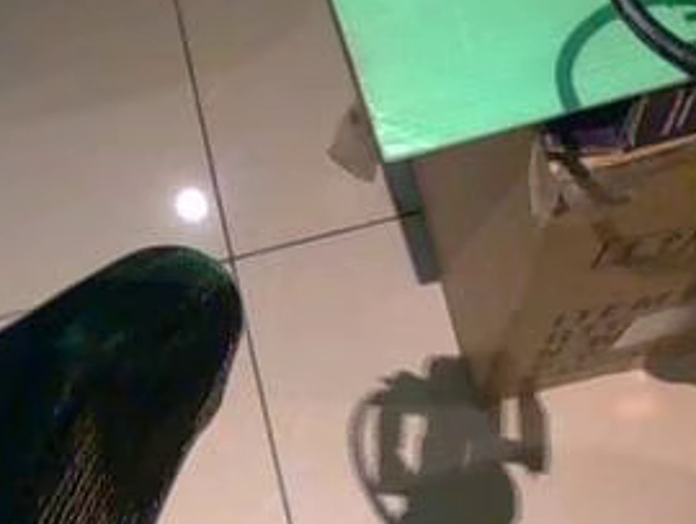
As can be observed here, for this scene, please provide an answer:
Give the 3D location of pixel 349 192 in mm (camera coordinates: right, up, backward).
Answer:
(3, 58, -888)

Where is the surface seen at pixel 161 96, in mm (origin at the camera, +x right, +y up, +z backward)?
(-159, 141, -916)

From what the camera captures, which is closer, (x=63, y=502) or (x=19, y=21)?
(x=63, y=502)

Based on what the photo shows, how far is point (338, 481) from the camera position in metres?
0.829

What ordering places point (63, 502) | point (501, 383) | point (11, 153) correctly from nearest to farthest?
point (63, 502), point (501, 383), point (11, 153)

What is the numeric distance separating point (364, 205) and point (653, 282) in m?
0.360

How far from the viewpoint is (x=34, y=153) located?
908mm

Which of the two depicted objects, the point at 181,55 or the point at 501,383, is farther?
the point at 181,55

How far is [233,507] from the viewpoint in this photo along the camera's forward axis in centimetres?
83.0

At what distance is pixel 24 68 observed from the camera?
0.928 meters

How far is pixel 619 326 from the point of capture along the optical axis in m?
0.665

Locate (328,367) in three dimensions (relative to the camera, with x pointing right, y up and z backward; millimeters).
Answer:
(-14, -85, -853)

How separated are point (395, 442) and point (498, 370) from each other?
0.450 ft

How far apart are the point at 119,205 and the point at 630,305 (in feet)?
1.510

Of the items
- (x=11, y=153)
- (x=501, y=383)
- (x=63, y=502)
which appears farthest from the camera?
(x=11, y=153)

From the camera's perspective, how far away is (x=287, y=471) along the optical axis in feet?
2.735

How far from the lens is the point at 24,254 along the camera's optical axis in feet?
2.914

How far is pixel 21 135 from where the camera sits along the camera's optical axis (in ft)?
2.995

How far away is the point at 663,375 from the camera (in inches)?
32.81

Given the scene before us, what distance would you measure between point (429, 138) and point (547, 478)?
559 millimetres

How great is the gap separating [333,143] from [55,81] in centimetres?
24.7

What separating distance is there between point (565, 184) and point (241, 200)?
0.517m
